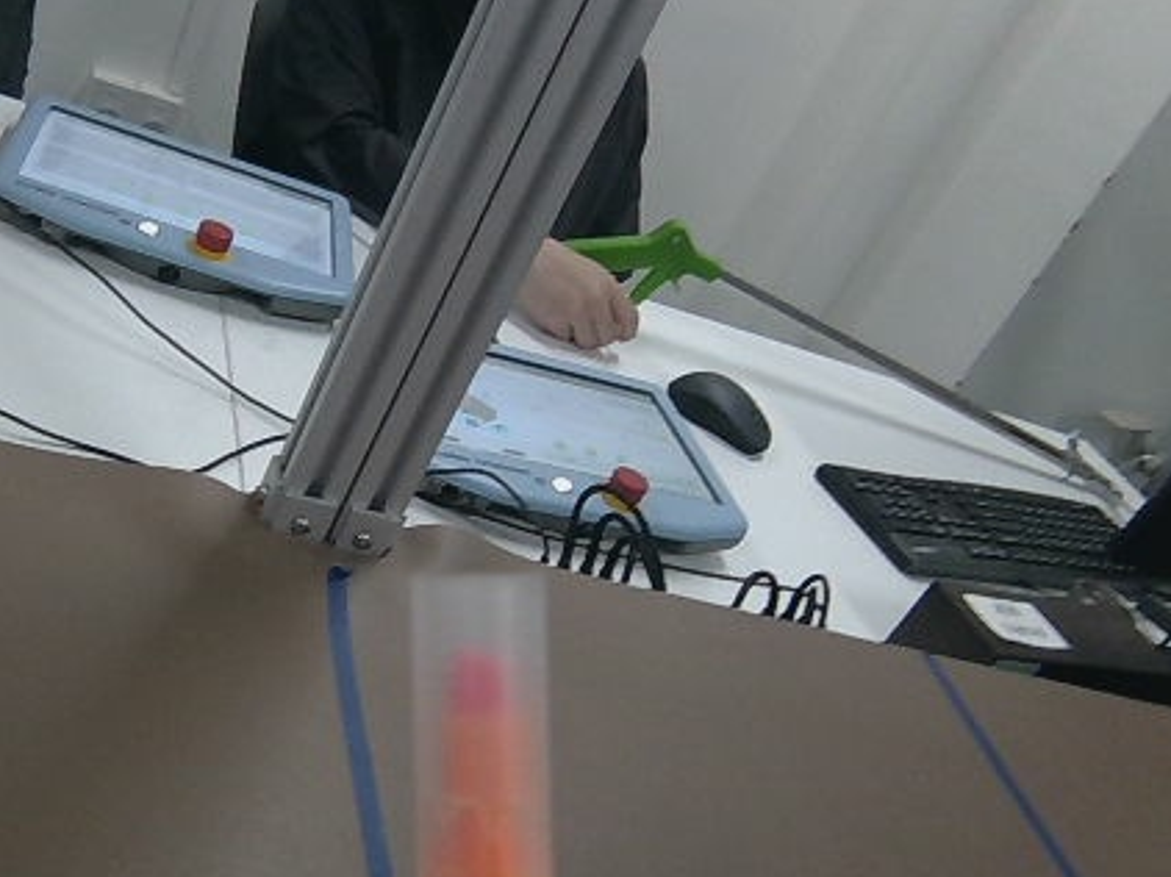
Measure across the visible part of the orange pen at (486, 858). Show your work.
Actual size ~ 1.4 cm
Opposite edges: (421, 859), (548, 858)
Size in pixels = sqrt((548 - 421)**2 + (859 - 858)**2) = 127 px
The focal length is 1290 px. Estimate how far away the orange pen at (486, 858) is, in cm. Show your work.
Distance from the camera = focal length * actual size / size in pixels = 1290 * 1.4 / 127 = 14.2 cm
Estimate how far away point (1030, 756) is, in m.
0.737
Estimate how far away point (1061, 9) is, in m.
2.249
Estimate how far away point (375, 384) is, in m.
0.572
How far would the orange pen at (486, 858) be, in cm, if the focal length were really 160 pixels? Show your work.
Distance from the camera = focal length * actual size / size in pixels = 160 * 1.4 / 127 = 1.8 cm
